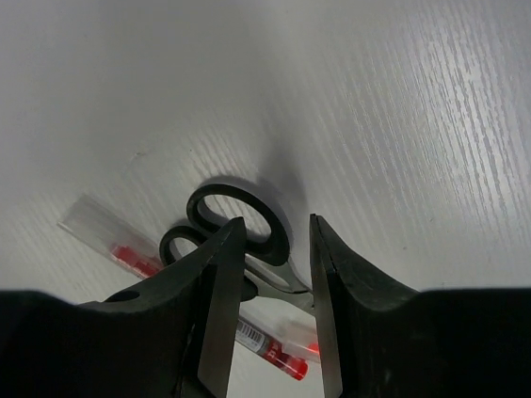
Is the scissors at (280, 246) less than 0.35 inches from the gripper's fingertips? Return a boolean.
False
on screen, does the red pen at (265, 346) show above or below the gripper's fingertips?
The red pen at (265, 346) appears below the gripper's fingertips in the frame.
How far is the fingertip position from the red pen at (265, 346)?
My estimate: 3.0 inches.
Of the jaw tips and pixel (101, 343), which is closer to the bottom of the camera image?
Pixel (101, 343) is closer to the bottom edge than the jaw tips.
